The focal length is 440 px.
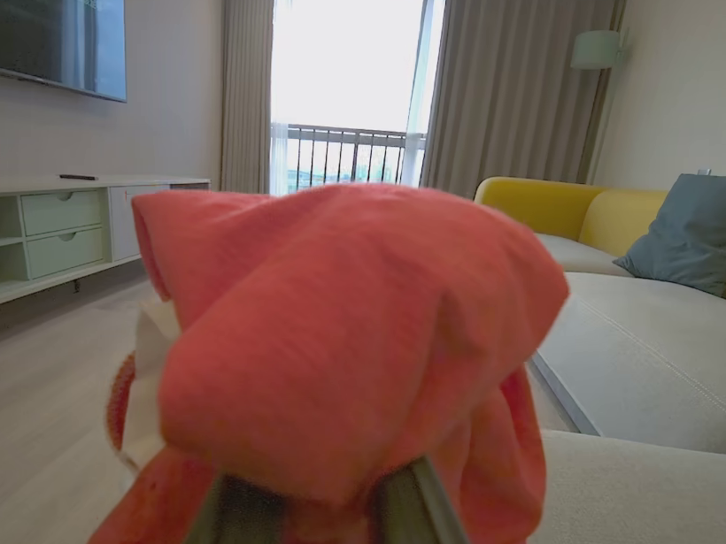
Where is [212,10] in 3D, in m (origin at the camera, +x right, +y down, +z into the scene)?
(-1.093, -1.899, 3.133)

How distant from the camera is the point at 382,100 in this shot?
3.574 meters

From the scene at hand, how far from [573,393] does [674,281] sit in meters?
0.642

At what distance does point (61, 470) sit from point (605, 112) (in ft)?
12.468

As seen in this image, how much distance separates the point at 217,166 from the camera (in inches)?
137.95

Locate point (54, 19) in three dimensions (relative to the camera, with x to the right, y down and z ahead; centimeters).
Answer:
(-120.5, -99.2, 162.0)

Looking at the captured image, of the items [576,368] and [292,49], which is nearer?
[576,368]

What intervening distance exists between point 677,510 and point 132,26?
9.181ft

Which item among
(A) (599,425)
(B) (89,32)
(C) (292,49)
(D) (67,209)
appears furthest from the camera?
(C) (292,49)

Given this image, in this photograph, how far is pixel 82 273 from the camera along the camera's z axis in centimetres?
161.5

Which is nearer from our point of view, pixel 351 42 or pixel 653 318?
pixel 653 318

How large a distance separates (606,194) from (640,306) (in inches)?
62.37

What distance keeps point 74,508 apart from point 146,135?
224.9cm

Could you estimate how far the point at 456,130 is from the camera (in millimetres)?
3508

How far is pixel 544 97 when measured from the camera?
3.441 meters

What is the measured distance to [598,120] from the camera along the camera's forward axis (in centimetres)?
345.7

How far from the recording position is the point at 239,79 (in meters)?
3.362

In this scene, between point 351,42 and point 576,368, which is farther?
point 351,42

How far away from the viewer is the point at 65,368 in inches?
48.19

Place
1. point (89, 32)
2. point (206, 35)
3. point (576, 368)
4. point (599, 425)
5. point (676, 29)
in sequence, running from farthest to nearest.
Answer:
point (206, 35)
point (676, 29)
point (89, 32)
point (576, 368)
point (599, 425)

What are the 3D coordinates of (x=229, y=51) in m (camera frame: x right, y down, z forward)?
(-1.018, -1.682, 3.316)

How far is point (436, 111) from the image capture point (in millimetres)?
3468

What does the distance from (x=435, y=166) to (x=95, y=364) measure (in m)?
2.907
